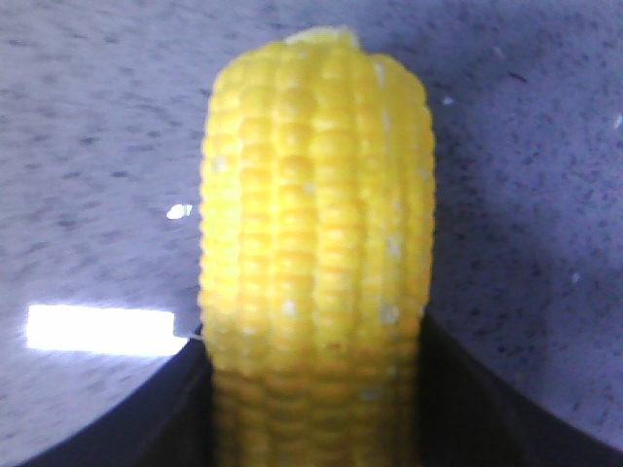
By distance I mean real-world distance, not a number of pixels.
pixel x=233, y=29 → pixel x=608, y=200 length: 137 mm
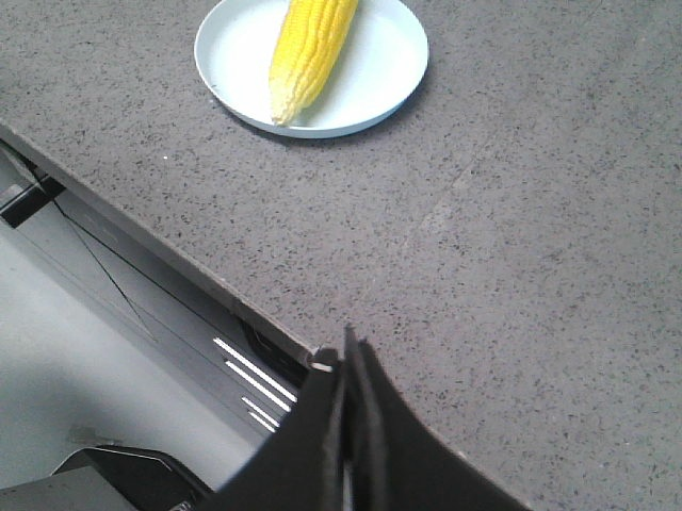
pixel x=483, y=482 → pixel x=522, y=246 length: 305 mm
